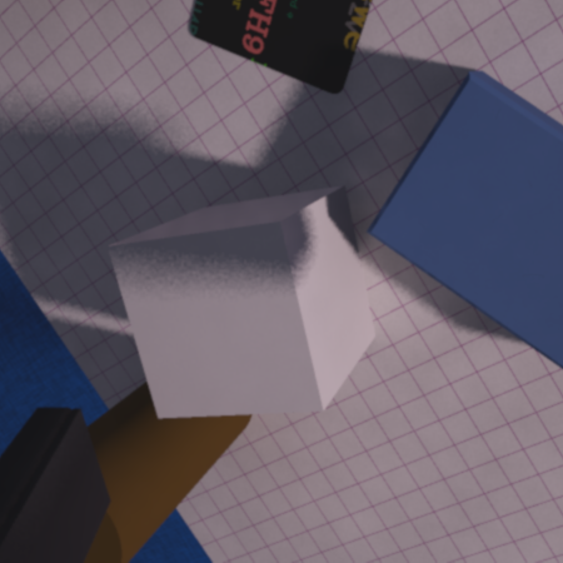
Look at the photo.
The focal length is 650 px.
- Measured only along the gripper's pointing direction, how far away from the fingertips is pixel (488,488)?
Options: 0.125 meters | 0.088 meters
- 0.088 meters
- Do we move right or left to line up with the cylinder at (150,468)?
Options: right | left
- left
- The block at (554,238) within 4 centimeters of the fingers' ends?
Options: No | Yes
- No
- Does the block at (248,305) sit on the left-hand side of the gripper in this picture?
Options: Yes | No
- Yes
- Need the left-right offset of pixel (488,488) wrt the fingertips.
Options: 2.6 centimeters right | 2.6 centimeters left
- 2.6 centimeters right
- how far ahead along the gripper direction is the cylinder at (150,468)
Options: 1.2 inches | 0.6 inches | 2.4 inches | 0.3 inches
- 2.4 inches
